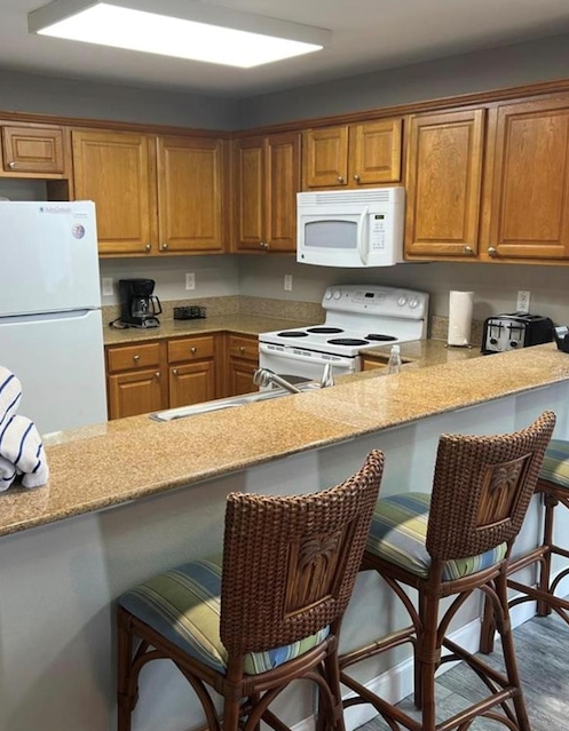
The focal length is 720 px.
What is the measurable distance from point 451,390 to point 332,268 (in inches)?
106

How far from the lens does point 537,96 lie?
11.2 feet

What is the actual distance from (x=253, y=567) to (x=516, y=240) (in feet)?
8.94

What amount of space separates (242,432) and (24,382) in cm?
218

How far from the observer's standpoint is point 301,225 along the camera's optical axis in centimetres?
444

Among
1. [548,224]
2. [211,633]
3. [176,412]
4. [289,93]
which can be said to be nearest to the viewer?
[211,633]

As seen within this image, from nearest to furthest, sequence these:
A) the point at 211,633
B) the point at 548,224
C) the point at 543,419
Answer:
the point at 211,633
the point at 543,419
the point at 548,224

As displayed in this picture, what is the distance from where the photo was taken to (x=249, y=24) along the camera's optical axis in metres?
2.82

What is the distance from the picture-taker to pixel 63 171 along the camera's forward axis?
418 cm

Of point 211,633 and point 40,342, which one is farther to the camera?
point 40,342

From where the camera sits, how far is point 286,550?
1327mm

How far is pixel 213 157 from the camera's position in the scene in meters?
4.86

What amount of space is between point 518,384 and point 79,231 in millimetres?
2423

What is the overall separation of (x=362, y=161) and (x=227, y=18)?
1549 millimetres

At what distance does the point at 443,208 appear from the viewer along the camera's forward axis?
382 cm

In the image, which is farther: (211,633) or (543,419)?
(543,419)

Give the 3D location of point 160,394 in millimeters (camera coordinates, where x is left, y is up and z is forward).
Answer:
(778, -180, 4499)

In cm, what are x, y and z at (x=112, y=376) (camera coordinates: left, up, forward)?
(102, -7, 424)

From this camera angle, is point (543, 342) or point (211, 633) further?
point (543, 342)

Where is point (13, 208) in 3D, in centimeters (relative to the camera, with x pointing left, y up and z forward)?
(133, 77, 348)

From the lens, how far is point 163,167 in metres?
4.59

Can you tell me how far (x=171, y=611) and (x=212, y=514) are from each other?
34 centimetres

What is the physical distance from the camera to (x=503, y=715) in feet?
6.97
